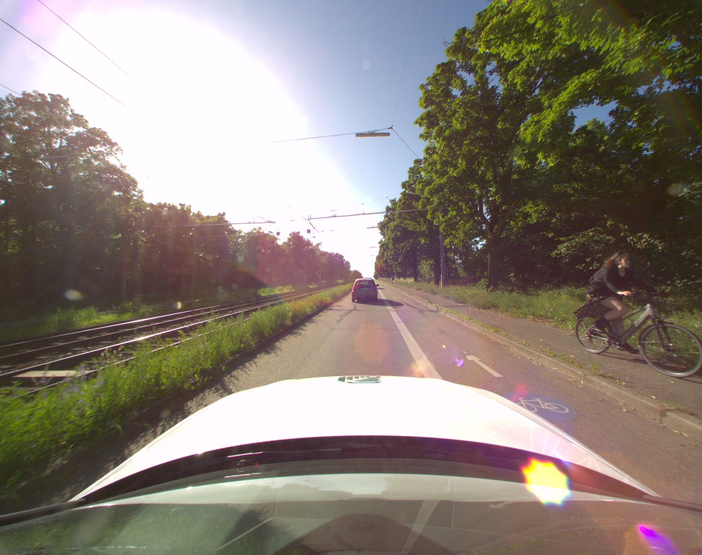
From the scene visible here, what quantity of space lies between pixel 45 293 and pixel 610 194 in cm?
3613

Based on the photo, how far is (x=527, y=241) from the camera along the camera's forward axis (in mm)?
16169

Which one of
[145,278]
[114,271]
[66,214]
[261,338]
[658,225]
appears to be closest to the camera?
[261,338]

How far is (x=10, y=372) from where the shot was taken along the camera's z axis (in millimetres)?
5116

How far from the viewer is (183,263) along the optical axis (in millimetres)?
33125

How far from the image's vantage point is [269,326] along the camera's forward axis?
7003 mm

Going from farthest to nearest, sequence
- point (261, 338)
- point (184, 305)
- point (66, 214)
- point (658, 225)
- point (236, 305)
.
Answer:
1. point (66, 214)
2. point (236, 305)
3. point (184, 305)
4. point (658, 225)
5. point (261, 338)

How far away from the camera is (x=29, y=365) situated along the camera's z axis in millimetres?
5546

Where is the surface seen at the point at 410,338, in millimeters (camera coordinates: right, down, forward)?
(1374, 1560, 6619)

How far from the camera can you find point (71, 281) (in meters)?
20.7

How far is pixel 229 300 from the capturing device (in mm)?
18894

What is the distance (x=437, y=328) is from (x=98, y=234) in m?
28.2

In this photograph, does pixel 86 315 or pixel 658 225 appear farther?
pixel 86 315

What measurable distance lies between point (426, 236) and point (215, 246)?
2315cm

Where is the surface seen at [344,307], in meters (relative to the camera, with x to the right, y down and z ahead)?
(-0.61, 1.64, 13.69)

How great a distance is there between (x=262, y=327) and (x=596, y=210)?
45.5ft

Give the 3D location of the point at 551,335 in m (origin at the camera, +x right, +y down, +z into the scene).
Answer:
(4.40, 1.33, 5.91)

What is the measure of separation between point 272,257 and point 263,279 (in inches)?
376

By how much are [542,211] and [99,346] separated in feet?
67.0

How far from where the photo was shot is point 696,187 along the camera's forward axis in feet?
28.4

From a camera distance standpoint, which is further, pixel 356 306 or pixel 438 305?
pixel 356 306

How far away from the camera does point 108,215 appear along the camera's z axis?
770 inches

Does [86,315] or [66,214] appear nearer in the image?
[86,315]
